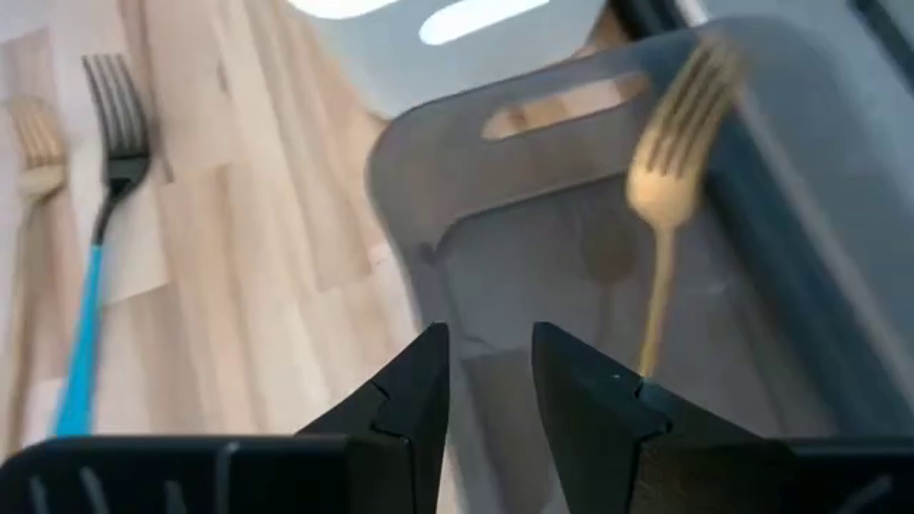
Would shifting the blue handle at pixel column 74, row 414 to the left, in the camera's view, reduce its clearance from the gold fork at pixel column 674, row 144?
No
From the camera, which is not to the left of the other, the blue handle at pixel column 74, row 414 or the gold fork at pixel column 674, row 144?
The gold fork
